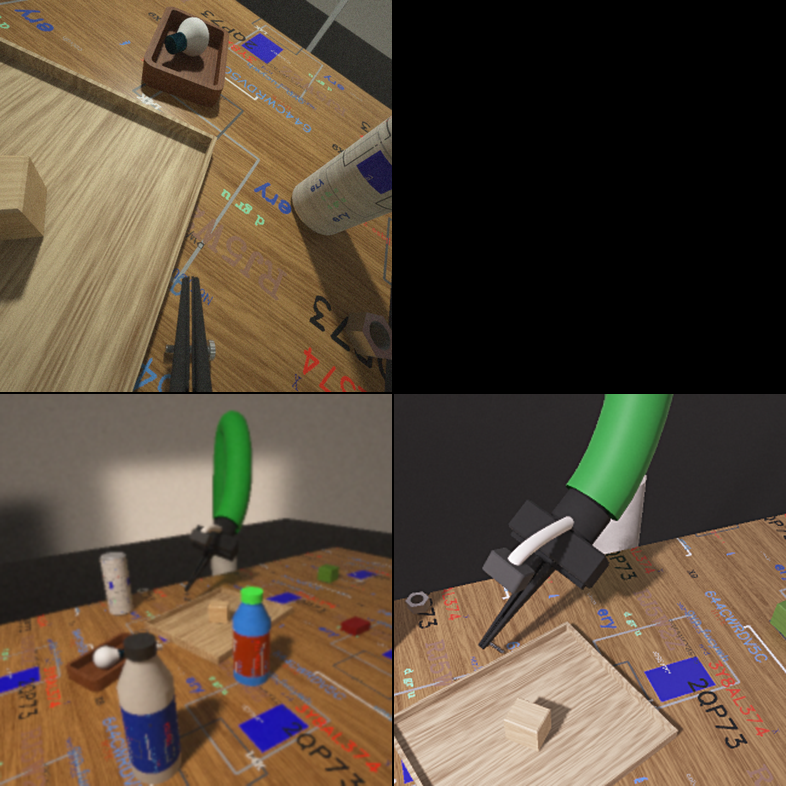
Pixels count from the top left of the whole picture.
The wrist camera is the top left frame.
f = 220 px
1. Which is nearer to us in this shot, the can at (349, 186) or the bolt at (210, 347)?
The bolt
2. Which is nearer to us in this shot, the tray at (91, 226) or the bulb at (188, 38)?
The tray
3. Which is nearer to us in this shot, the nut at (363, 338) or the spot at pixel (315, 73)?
The nut at (363, 338)
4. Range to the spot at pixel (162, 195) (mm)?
162 millimetres
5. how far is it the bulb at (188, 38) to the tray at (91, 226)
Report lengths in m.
0.210 metres
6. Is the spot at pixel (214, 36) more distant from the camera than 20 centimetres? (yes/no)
Yes
